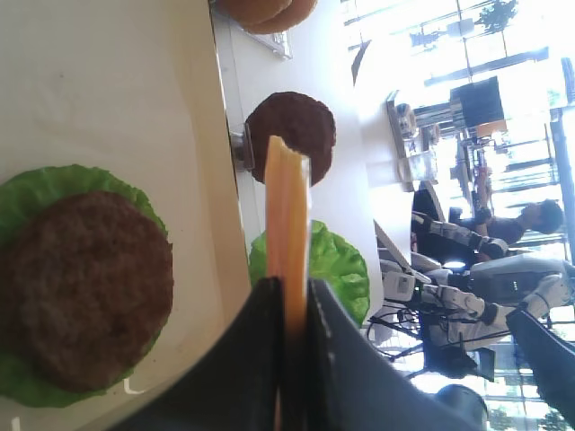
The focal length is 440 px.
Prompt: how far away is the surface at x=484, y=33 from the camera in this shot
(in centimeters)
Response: 381 cm or so.

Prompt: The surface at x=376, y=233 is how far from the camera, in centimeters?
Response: Looks like 103 cm.

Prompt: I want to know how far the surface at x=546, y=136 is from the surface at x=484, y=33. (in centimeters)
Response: approx 102 cm

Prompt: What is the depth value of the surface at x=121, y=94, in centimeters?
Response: The depth is 29 cm.

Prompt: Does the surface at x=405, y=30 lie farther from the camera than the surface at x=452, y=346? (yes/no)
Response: Yes

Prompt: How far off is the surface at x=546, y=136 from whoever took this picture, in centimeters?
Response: About 378 cm from the camera.

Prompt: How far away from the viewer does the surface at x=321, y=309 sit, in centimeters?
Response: About 10 cm from the camera.

